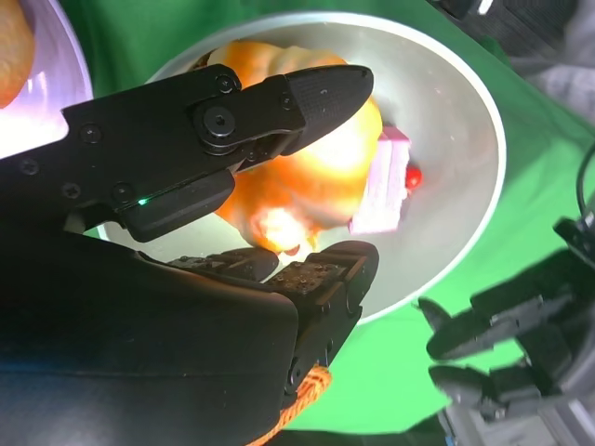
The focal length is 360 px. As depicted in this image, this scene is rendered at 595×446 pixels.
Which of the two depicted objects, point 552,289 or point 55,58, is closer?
point 55,58

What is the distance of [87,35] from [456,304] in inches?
17.04

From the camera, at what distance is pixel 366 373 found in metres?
0.503

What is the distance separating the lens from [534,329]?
23.6 centimetres

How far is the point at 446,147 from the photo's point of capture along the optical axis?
0.205m

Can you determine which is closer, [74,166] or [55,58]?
[74,166]

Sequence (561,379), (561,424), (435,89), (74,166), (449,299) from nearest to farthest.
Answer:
(74,166) < (435,89) < (561,379) < (449,299) < (561,424)

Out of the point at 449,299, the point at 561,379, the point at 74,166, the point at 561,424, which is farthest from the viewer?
the point at 561,424

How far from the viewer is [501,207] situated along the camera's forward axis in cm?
33.3

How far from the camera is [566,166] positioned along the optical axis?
0.317 m

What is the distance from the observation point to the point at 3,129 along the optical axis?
8.03 inches

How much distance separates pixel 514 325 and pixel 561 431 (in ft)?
6.232

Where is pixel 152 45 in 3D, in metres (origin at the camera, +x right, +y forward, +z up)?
(-0.082, 0.194, 0.096)

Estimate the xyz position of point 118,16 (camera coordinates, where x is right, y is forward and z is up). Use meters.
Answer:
(-0.094, 0.182, 0.105)

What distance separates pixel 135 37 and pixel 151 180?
159mm

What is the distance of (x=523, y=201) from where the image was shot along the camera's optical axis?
0.333 meters

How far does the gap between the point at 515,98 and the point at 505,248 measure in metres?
0.167

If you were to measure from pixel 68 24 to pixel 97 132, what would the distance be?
0.426 ft

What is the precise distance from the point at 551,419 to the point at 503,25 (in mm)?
1696

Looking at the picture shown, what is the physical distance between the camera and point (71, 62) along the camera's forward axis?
0.174m

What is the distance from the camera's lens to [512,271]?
1.343 feet

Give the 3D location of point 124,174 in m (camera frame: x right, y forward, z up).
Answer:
(-0.035, 0.070, 0.009)

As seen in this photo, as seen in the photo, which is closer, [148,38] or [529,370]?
[148,38]
